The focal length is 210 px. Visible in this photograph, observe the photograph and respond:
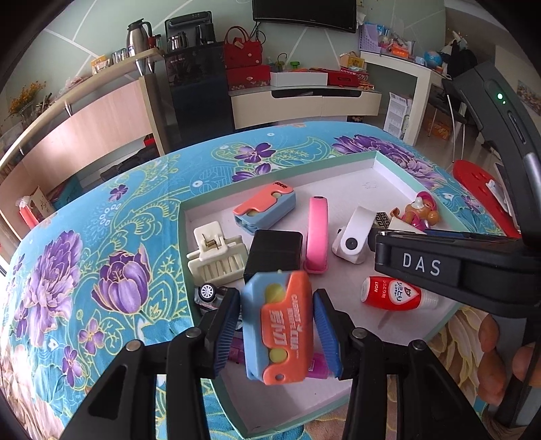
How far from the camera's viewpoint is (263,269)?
5.59 inches

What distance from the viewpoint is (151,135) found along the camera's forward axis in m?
1.104

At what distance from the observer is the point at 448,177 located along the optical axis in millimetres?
281

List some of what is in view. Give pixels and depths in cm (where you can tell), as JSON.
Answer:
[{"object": "orange-and-blue carrot knife", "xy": [279, 325], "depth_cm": 10.2}, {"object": "pink band", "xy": [318, 234]}, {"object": "black box", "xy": [274, 254], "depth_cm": 15.6}]

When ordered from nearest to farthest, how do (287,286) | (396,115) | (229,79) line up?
(287,286), (229,79), (396,115)

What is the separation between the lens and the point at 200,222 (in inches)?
9.03

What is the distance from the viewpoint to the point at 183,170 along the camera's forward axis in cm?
29.7

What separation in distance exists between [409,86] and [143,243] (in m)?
2.897

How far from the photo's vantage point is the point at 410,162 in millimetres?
306

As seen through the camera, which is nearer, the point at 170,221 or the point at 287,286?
the point at 287,286

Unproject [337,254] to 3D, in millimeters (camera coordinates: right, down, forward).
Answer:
(56, 14, 179)

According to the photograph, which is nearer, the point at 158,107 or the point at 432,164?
the point at 432,164

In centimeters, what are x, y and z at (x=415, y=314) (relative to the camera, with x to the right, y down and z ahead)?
(12.7, 6.8, 14.6)

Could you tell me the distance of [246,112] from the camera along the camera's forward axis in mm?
1107

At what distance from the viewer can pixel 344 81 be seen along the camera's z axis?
4.032 ft

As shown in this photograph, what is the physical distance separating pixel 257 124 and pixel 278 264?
51.27 inches

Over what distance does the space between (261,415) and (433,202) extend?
0.266m

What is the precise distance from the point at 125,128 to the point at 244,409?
148.5 cm
